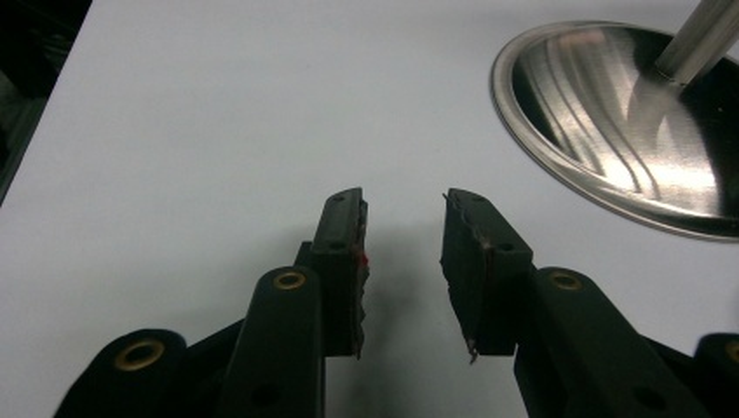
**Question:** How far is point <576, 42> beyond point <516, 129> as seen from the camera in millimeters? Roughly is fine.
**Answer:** 37mm

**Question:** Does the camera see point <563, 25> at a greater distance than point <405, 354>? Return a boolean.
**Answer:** true

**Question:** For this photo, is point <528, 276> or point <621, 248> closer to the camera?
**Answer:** point <528, 276>

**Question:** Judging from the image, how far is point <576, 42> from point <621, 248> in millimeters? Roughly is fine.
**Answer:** 125mm

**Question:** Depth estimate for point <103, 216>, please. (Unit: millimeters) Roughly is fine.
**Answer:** 133mm

